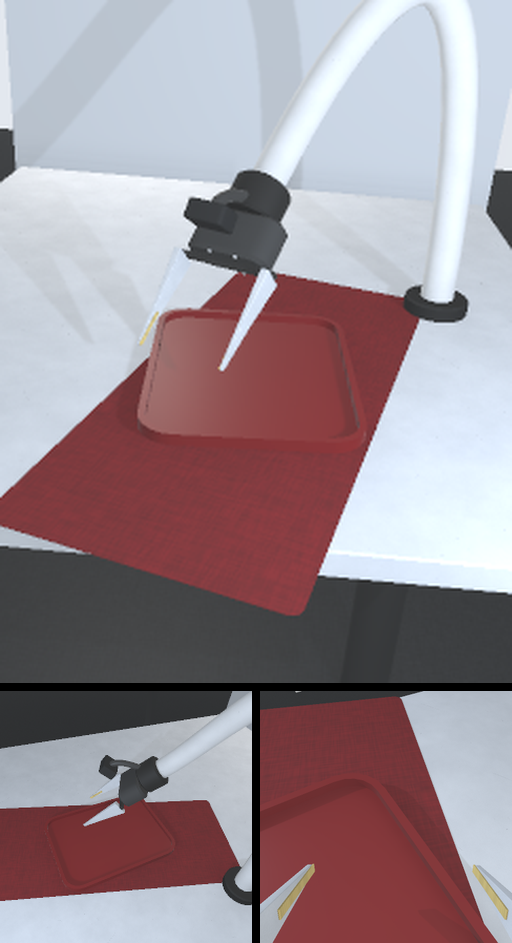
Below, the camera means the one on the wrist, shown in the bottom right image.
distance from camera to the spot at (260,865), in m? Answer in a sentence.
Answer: The spot at (260,865) lies at roughly 0.182 m from the camera.
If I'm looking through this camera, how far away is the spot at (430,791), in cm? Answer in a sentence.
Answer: Seen from the camera, the spot at (430,791) lies at a depth of 22.0 cm.
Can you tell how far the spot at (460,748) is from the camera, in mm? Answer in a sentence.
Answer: The z-distance from the camera to the spot at (460,748) is 256 mm.
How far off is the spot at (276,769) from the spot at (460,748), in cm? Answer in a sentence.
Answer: The spot at (460,748) and the spot at (276,769) sit about 21.7 cm from each other.
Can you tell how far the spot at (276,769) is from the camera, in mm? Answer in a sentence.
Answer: Seen from the camera, the spot at (276,769) lies at a depth of 249 mm.
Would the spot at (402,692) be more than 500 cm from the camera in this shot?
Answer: no
